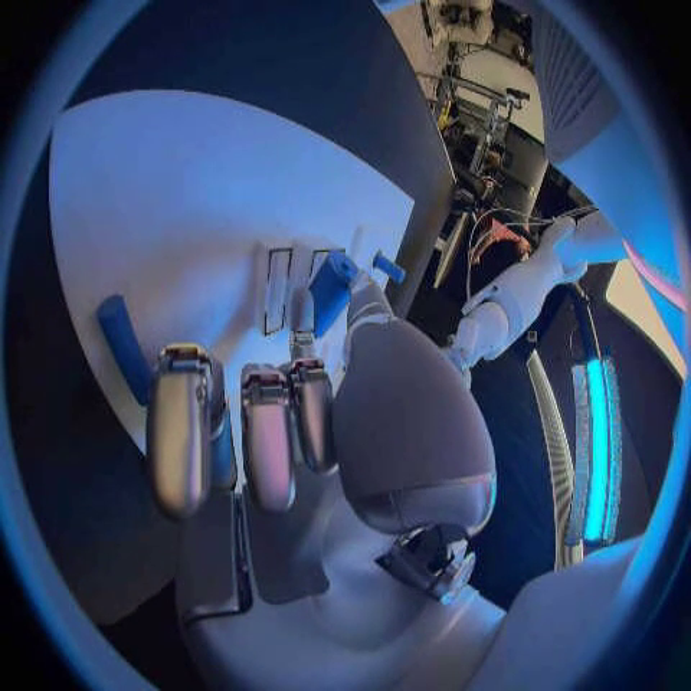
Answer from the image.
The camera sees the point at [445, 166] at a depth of 33.9 cm.
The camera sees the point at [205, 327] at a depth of 10.7 cm.
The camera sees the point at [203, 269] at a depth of 9.1 cm.
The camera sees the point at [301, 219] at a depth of 13.2 cm.
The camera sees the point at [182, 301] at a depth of 8.7 cm.
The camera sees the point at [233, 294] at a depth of 11.5 cm.
